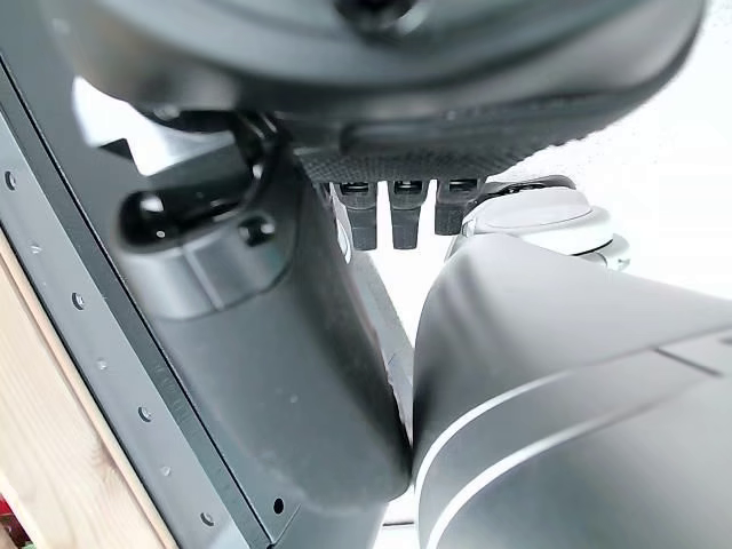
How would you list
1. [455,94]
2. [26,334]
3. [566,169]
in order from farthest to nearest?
[566,169] > [26,334] > [455,94]

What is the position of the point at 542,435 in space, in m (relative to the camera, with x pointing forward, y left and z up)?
(0.066, -0.034, -0.029)

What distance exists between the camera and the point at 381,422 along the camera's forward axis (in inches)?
3.57

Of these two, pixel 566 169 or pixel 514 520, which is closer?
pixel 514 520

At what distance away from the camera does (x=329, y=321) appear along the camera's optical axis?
0.067m

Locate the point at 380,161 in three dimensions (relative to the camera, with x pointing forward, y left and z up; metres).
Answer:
(0.077, -0.003, 0.027)

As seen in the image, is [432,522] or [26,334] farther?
[26,334]

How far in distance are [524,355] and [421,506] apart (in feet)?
0.143

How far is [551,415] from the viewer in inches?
2.68

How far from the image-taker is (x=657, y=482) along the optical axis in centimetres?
5.0

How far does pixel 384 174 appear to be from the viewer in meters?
0.085

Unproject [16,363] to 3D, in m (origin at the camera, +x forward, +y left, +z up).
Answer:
(0.268, 0.275, -0.062)

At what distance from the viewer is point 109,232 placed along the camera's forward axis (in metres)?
0.295

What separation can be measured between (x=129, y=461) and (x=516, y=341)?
35.6cm

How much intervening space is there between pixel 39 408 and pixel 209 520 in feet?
0.540

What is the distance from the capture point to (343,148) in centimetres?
7.1

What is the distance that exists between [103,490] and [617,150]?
2.314 ft

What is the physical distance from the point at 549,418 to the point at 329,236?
57 millimetres

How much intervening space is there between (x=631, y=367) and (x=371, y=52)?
7.8cm

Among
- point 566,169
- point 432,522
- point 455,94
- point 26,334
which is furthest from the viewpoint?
point 566,169

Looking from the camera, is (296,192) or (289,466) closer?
(296,192)

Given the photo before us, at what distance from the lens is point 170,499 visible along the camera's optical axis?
0.297 metres

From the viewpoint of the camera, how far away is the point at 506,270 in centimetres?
13.5
